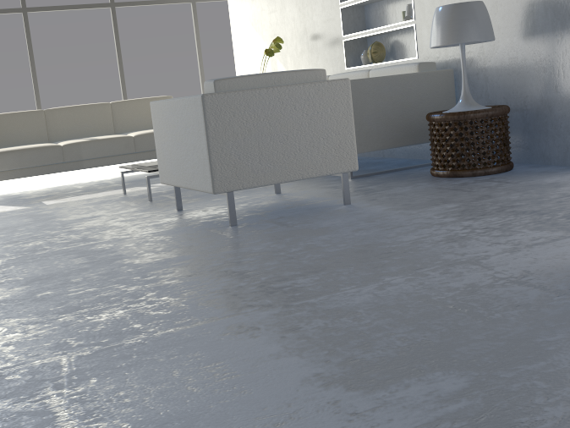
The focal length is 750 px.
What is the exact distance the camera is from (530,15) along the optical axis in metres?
4.16

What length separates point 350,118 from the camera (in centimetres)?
353

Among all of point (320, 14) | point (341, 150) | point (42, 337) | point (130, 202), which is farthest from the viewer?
point (320, 14)

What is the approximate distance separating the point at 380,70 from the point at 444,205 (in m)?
2.04

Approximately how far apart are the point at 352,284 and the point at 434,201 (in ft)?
4.53

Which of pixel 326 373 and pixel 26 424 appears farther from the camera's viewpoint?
pixel 326 373

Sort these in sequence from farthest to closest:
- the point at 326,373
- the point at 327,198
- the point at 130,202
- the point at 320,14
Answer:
the point at 320,14 → the point at 130,202 → the point at 327,198 → the point at 326,373

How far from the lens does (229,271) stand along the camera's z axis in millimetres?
2461

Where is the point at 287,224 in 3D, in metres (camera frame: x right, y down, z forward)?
(0.01, 0.05, 3.23)

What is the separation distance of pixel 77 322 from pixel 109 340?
0.76ft

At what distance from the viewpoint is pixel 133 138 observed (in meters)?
5.91

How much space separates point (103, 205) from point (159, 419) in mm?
3400

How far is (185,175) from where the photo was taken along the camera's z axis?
357cm

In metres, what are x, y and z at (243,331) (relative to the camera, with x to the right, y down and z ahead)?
(-0.10, 0.28, 1.82)

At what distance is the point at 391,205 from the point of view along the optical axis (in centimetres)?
343

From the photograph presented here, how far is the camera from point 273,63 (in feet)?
23.1

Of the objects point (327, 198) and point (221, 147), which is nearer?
point (221, 147)

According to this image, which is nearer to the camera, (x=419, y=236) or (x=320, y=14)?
(x=419, y=236)

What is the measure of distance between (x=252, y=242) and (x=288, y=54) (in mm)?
4131

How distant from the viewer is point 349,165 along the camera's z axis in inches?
140

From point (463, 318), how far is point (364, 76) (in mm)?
3730

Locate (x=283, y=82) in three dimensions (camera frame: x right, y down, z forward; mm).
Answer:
(-6, -603, 3433)

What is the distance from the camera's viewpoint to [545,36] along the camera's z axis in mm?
4094
